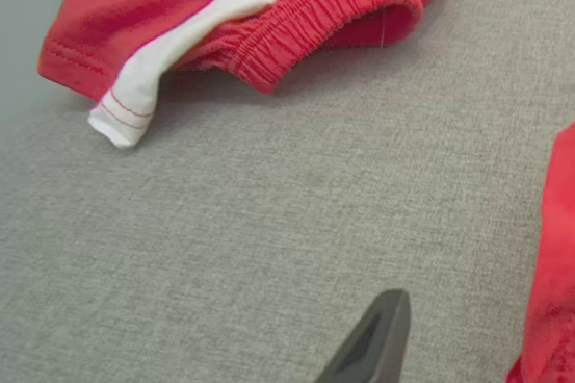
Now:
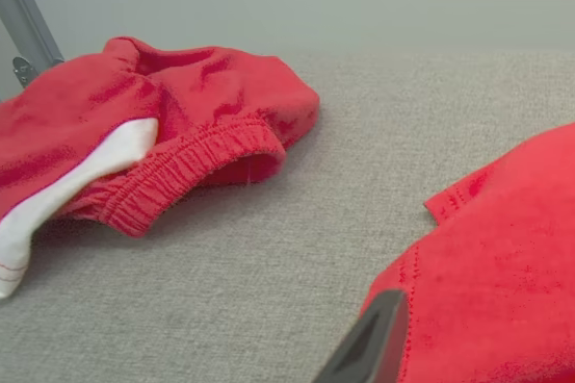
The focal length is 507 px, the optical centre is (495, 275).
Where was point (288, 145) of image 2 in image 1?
[424, 2]
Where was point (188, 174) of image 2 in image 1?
[325, 20]
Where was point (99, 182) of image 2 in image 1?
[230, 24]
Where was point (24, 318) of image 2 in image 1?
[152, 168]
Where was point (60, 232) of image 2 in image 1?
[182, 86]
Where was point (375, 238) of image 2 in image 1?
[526, 108]
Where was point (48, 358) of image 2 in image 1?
[181, 209]
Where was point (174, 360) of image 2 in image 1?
[317, 219]
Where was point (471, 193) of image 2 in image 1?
out of view
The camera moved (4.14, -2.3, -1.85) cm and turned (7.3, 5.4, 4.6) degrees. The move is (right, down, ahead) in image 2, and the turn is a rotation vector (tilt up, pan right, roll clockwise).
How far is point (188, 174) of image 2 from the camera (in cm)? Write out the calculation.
Same point in image 1: (325, 20)
Lens distortion: small
Corrected for the turn = (325, 20) rotated by (-7.3, -5.4, -4.6) degrees = (263, 104)
Disparity in x = 263 − 188 = 75 px
Pixels from centre = 263 − 495 = -232 px
Depth = (focal length × move right − pixels from centre × move ahead) / disparity = (507 × 4.14 − (-232) × (-1.85)) / 75 = (2098.98 − 429.2) / 75 = 1669.78 / 75 = 22.3 cm
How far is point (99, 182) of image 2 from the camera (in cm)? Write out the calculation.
Same point in image 1: (230, 24)
Lens distortion: too large to triangulate
Estimated depth ≈ 20.7 cm
